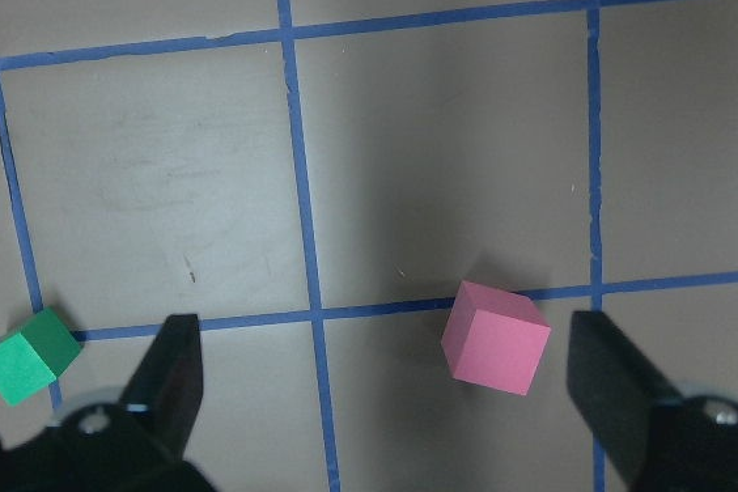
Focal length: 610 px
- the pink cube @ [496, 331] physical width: 75 mm.
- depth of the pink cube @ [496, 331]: 456 mm.
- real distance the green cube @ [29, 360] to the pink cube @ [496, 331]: 360 mm.
